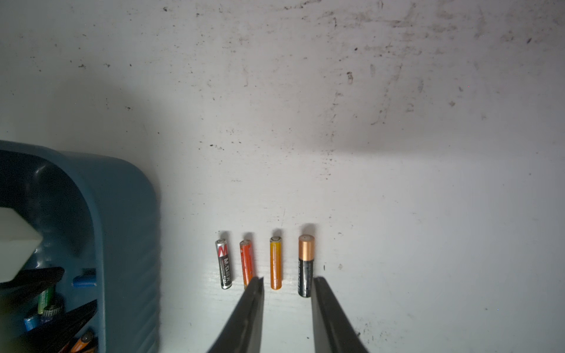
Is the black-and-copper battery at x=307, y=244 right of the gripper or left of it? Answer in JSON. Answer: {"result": "right"}
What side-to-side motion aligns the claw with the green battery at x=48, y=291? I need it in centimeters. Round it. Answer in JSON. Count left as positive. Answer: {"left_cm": 25}
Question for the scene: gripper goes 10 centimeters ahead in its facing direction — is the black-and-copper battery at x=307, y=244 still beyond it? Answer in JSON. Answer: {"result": false}
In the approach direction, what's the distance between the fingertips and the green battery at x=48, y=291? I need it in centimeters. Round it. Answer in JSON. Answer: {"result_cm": 7}
